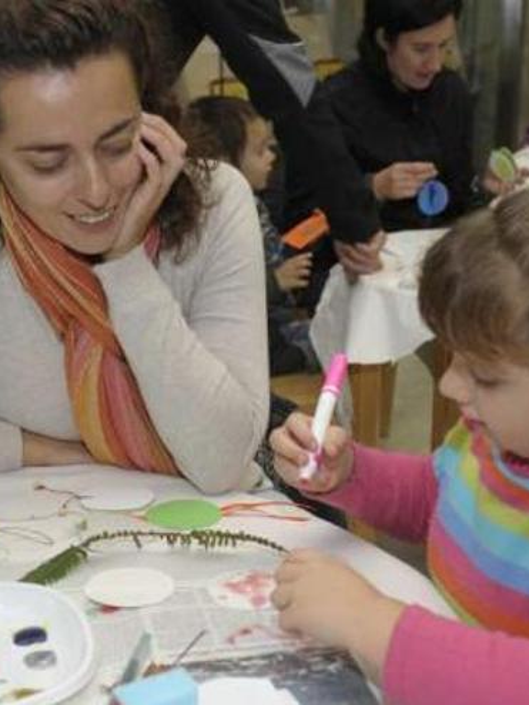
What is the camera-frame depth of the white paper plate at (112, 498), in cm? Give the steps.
Opposite edges: (78, 498), (154, 498)
Actual span across the line of sight: about 8.3 cm
Span in pixels = 154 - 78 = 76 px
Focal length: about 1060 px
Depth = focal length * actual span / span in pixels = 1060 * 8.3 / 76 = 115.8 cm
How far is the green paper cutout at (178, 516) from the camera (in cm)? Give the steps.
Opposite edges: (144, 514), (222, 514)
Actual span across the line of sight: about 8.2 cm
Span in pixels = 222 - 144 = 78 px
Depth = focal length * actual span / span in pixels = 1060 * 8.2 / 78 = 111.4 cm
